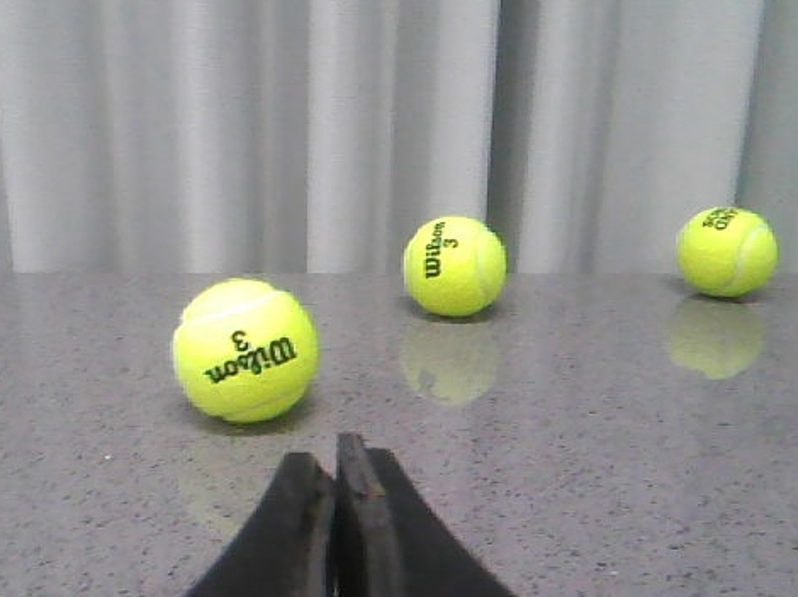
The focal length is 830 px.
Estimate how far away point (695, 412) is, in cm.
41.9
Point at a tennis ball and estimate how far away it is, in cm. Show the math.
Location: (247, 345)
Opposite edges: (172, 350), (318, 350)
Span in pixels = 318 - 172 = 146 px
True span ≈ 6.7 cm
Distance = focal length · true span / span in pixels = 830 · 6.7 / 146 = 38.1 cm
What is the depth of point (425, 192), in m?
0.66
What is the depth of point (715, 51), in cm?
63.8
